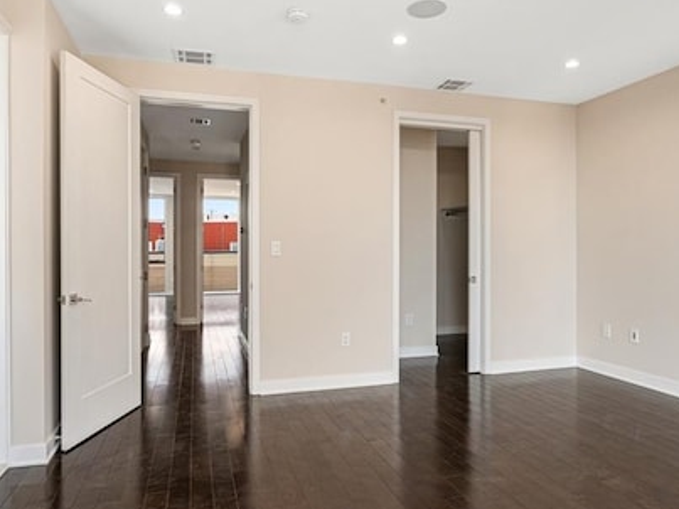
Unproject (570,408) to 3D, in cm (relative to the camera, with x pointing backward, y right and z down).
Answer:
(-374, 178, 118)

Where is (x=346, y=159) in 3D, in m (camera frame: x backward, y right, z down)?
(-4.37, 0.07, -0.86)

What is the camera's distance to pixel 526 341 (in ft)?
16.2

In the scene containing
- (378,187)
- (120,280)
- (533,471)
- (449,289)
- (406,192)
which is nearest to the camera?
(533,471)

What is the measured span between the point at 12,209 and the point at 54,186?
347 mm

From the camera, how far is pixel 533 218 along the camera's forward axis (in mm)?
4964

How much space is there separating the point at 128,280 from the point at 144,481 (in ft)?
5.10

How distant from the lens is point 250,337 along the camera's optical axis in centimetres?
428

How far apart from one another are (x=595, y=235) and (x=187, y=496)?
4.33m

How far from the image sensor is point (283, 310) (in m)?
4.21

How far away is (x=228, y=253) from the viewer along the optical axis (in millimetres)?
14057

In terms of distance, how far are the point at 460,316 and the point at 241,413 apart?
13.4ft

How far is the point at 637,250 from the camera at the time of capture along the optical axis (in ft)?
14.4

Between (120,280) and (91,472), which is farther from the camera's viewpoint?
(120,280)

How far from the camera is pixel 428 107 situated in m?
4.60

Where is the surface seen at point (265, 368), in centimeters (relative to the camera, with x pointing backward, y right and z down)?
(-416, -62, 96)

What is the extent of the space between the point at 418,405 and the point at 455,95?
290cm

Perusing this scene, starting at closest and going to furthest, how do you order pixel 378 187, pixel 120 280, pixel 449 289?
pixel 120 280
pixel 378 187
pixel 449 289

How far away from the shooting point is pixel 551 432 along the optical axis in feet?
10.7

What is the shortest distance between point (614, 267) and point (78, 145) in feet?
15.2

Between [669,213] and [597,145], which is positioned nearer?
[669,213]

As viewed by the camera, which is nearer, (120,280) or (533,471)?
(533,471)

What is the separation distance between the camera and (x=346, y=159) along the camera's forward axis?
4.37m
